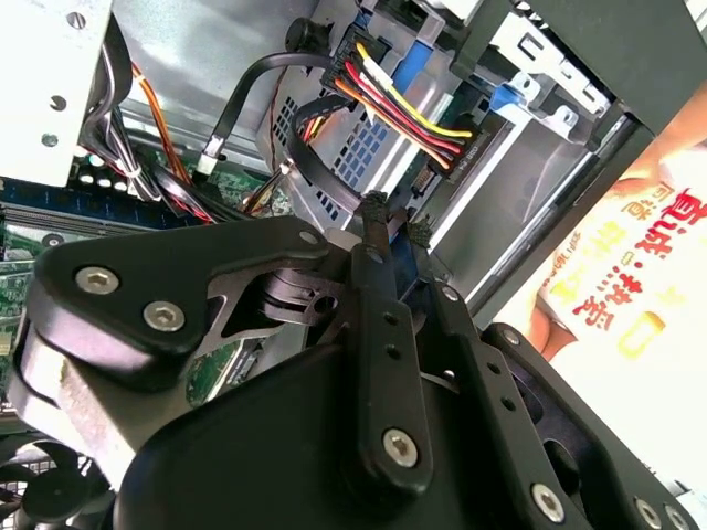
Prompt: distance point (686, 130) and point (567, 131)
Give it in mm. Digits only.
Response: 382

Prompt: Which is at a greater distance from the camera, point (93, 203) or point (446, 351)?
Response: point (93, 203)

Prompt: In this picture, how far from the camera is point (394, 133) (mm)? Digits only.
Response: 191

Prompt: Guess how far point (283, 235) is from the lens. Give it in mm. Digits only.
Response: 109

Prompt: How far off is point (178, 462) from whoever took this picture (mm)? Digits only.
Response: 55

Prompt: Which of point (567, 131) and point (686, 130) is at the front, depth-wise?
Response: point (567, 131)

